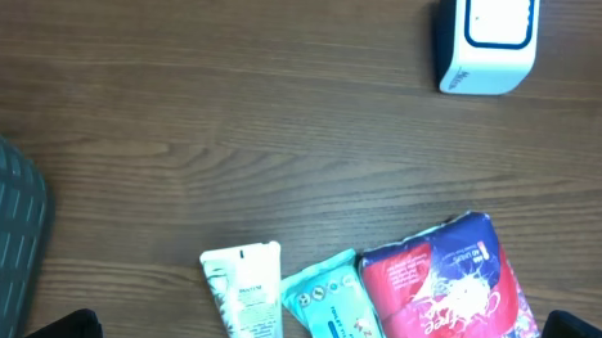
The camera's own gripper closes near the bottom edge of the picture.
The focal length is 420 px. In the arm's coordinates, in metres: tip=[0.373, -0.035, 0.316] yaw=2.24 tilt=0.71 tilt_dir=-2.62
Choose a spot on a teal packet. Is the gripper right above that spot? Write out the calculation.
Teal packet: at (326, 298)
Spot straight below the gripper: (272, 299)
Offset right in the picture ≈ 0.049 m
Offset up in the picture ≈ 0.001 m
Picture right, in the arm's axes = (cos(yaw), sin(yaw)) = (cos(2.24), sin(2.24)) = (-0.620, 0.784)
Picture up, in the arm's axes = (-sin(yaw), cos(yaw)) = (-0.784, -0.620)
Move = offset right × picture right + offset up × picture up = 0.049 × (-0.620, 0.784) + 0.001 × (-0.784, -0.620) = (-0.031, 0.038) m
Goal = tip + move = (0.373, -0.035) + (-0.031, 0.038) = (0.342, 0.003) m
Length of the move = √((-0.031)² + 0.038²) = 0.049 m
Lined up (within 0.02 m)? 0.049 ≥ 0.02, so no
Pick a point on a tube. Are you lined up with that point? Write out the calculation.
Tube: at (242, 267)
Spot straight below the gripper: (272, 299)
Offset right in the picture ≈ -0.030 m
Offset up in the picture ≈ 0.027 m
Picture right, in the arm's axes = (cos(yaw), sin(yaw)) = (cos(2.24), sin(2.24)) = (-0.620, 0.784)
Picture up, in the arm's axes = (-sin(yaw), cos(yaw)) = (-0.784, -0.620)
Move = offset right × picture right + offset up × picture up = -0.030 × (-0.620, 0.784) + 0.027 × (-0.784, -0.620) = (-0.003, -0.040) m
Goal = tip + move = (0.373, -0.035) + (-0.003, -0.040) = (0.370, -0.075) m
Length of the move = √((-0.003)² + (-0.040)²) = 0.040 m
Lined up (within 0.02 m)? 0.040 ≥ 0.02, so no
